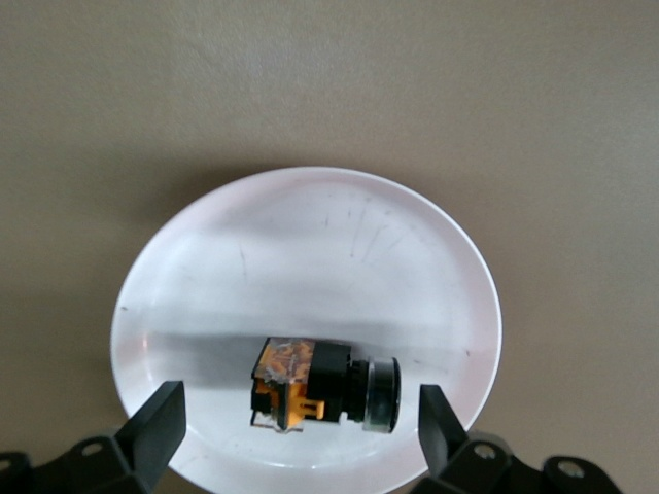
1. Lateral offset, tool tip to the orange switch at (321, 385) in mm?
6 to the right
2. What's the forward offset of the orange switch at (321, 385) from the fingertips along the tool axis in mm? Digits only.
11
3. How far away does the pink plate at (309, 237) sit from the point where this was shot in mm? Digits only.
188
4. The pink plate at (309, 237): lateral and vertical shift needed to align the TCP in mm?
0 to the right, 62 up
